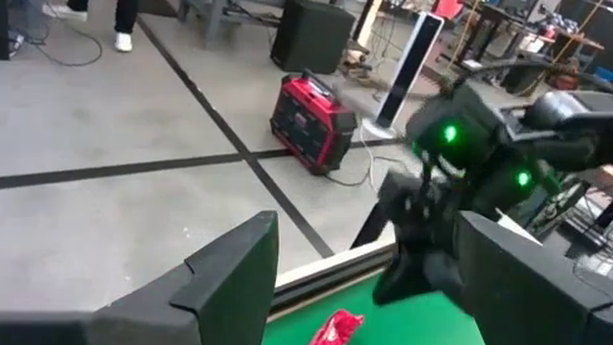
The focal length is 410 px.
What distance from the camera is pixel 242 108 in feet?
8.92

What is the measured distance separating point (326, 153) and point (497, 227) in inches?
83.05

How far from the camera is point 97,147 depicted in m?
1.96

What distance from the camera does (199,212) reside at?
5.941ft

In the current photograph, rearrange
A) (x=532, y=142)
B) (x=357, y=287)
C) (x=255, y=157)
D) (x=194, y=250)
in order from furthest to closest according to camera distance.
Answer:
(x=255, y=157) > (x=194, y=250) > (x=357, y=287) > (x=532, y=142)

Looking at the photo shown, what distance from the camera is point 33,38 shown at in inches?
100.98

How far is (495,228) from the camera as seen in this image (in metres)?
0.09

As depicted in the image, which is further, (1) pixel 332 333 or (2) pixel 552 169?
(1) pixel 332 333

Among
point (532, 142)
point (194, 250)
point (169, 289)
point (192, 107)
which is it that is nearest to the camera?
point (169, 289)

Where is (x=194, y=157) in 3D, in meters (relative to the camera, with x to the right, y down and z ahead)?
(-0.566, -0.078, 2.120)

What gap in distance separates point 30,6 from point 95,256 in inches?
72.03

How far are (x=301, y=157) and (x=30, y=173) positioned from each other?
1.27m

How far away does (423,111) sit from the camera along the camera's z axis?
0.38 metres

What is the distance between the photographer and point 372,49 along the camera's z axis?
456.6 cm

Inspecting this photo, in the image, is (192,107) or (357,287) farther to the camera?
(192,107)

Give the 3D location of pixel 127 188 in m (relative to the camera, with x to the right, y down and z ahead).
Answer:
(-0.766, 0.069, 1.798)

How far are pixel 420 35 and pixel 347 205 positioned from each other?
138.1 centimetres

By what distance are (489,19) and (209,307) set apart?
5330mm

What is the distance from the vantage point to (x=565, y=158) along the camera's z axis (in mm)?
321

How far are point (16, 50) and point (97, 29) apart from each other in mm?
693

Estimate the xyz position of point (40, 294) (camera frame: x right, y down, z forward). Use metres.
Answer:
(-0.820, 0.376, 1.317)

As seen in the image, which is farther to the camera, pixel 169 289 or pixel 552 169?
pixel 552 169

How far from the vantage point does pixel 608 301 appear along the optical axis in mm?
58
